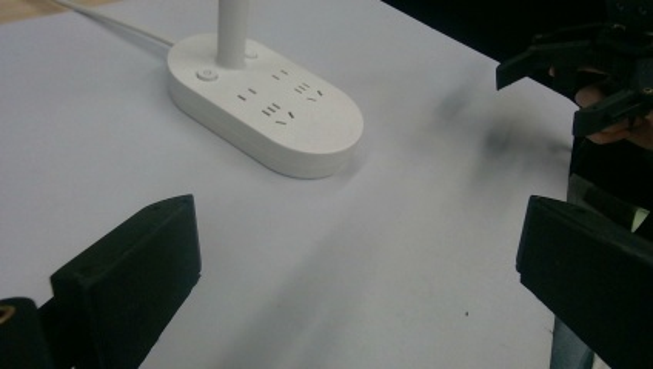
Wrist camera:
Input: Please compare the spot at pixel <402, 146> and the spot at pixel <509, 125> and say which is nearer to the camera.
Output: the spot at pixel <402, 146>
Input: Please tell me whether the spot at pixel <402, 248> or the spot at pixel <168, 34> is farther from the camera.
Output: the spot at pixel <168, 34>
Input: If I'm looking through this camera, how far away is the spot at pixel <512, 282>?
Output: roughly 25.6 centimetres
